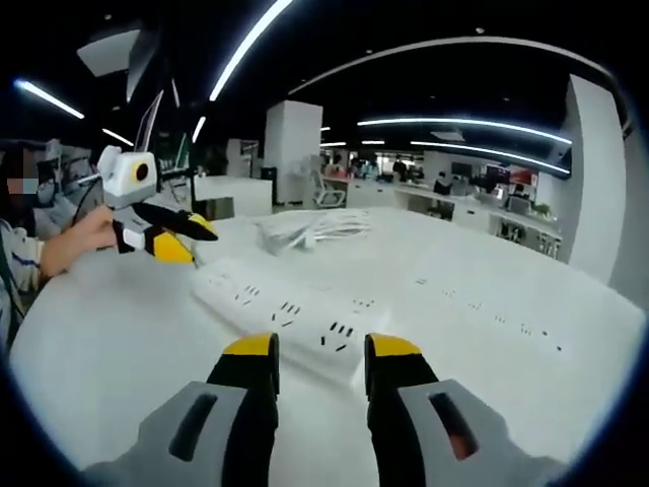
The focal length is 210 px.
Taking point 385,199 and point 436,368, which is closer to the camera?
point 436,368

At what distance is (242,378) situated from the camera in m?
0.067

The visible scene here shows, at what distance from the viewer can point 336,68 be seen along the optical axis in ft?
8.461

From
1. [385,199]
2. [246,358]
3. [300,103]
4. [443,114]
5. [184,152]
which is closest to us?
[246,358]

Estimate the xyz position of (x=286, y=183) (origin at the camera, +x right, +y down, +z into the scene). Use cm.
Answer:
(-72.9, -124.2, 426.9)

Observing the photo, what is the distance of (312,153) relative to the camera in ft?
14.231

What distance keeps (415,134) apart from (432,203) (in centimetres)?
263.4

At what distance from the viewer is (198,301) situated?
201mm

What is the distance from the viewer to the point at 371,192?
8.562ft

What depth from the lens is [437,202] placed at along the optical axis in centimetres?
243.2

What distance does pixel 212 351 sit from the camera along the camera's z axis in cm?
14.2

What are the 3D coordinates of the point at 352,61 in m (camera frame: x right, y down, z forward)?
(0.450, -2.698, 2.319)

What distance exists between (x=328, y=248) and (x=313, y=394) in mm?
285

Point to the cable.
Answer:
(312,229)

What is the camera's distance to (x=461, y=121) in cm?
303.6

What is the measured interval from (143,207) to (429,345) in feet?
1.220

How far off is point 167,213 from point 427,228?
2.118 ft

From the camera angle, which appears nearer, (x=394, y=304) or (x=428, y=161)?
(x=394, y=304)
